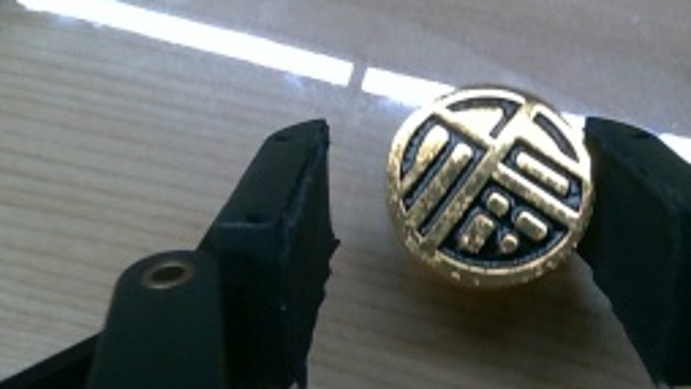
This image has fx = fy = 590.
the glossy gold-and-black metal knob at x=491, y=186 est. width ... 28 mm
